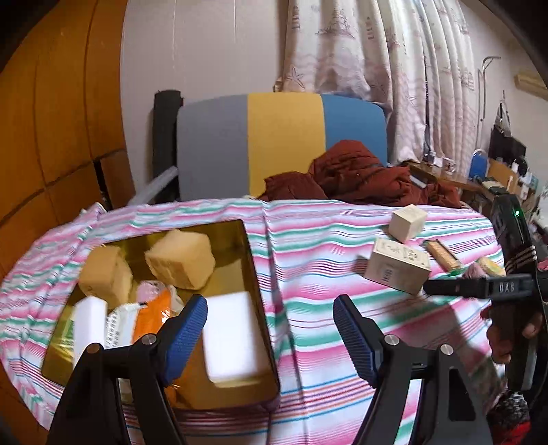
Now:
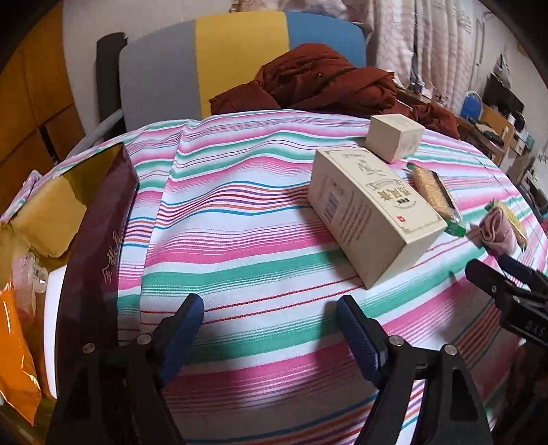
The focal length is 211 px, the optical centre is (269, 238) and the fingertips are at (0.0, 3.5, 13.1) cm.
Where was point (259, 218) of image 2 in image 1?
[338, 279]
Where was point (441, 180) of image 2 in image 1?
[445, 247]
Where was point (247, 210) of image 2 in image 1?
[330, 275]
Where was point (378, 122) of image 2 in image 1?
[397, 216]
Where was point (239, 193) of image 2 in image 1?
[323, 265]
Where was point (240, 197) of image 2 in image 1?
[324, 267]
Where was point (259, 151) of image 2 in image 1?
[326, 239]
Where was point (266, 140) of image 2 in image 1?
[328, 231]
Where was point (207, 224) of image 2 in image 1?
[311, 281]
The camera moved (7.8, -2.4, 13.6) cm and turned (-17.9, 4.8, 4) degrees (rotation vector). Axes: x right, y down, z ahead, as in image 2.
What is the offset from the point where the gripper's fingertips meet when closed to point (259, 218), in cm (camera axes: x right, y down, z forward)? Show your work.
Match in image 1: (338, 279)
Lens distortion: too large to triangulate
Depth by eye ~ 16.0 cm
Right of the camera = (x - centre x) * depth / focal length = (259 - 269) * 16.0 / 211 = -0.8 cm
Down from the camera = (y - centre y) * depth / focal length = (218 - 238) * 16.0 / 211 = -1.5 cm
From the fingertips = (right, down, depth) - fingertips = (-0.8, -1.5, 16.0) - (0.0, 3.5, 13.1) = (-0.8, -5.0, 2.9) cm
Would the fingertips close on that exact spot? no
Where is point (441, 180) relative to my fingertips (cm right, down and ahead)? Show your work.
Match in image 1: (445, 247)
Lens distortion: too large to triangulate
Depth by eye ~ 19.3 cm
Right of the camera ~ 21.8 cm
Down from the camera ~ -7.4 cm
From the fingertips = (right, down, depth) - fingertips = (21.8, -7.4, 19.3) - (0.0, 3.5, 13.1) = (21.8, -10.9, 6.2) cm
Would the fingertips close on that exact spot? no
